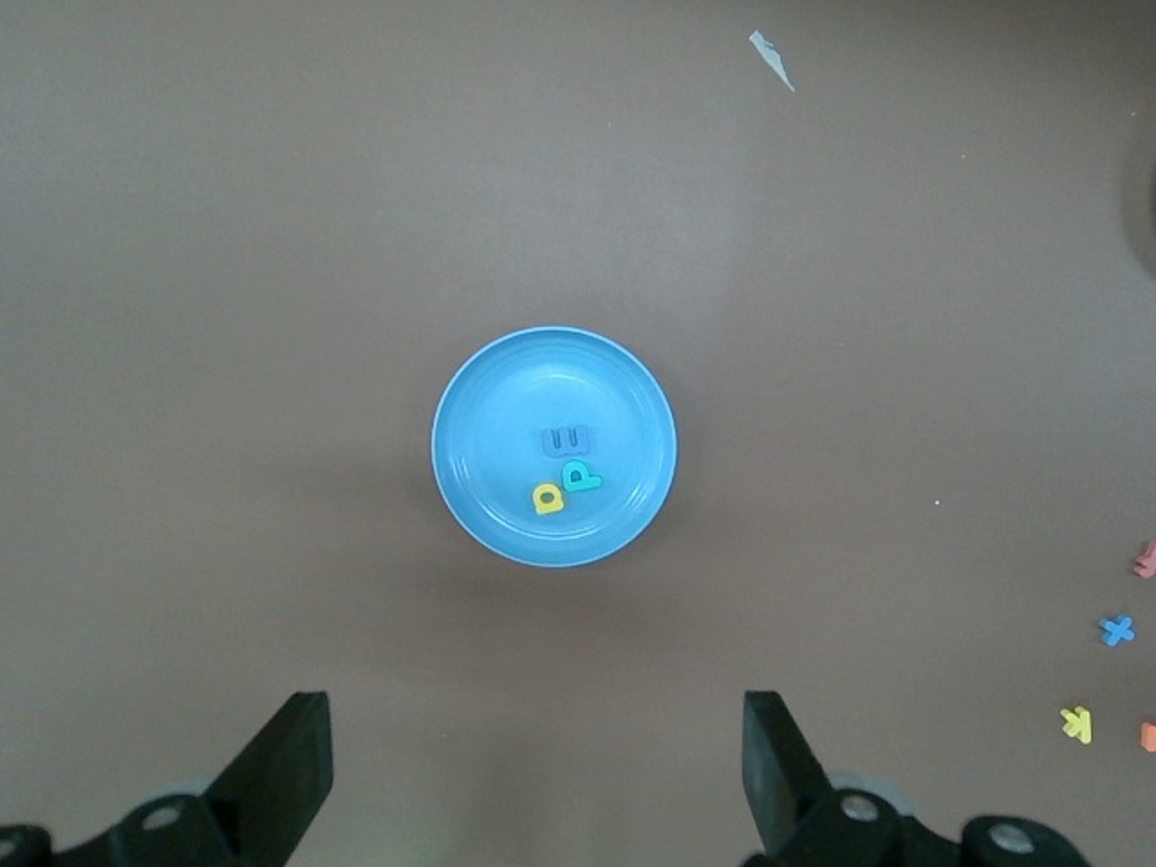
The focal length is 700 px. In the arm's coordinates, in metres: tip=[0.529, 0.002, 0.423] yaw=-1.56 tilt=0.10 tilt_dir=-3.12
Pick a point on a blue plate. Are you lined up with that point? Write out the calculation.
Blue plate: at (555, 441)
Spot straight below the gripper: (570, 420)
Gap right in the image ≈ -0.013 m
Gap up in the image ≈ -0.018 m
Image right, in the arm's axes = (cos(yaw), sin(yaw)) = (cos(-1.56), sin(-1.56)) = (0.011, -1.000)
Image up, in the arm's axes = (-sin(yaw), cos(yaw)) = (1.000, 0.011)
Move = gap right * image right + gap up * image up = -0.013 * (0.011, -1.000) + (-0.018) * (1.000, 0.011) = (-0.018, 0.013) m
Goal = tip + move = (0.529, 0.002) + (-0.018, 0.013) = (0.511, 0.015) m
Distance to move = sqrt((-0.018)^2 + 0.013^2) = 0.022 m
Lined up (within 0.02 m)? 0.022 >= 0.02, so no
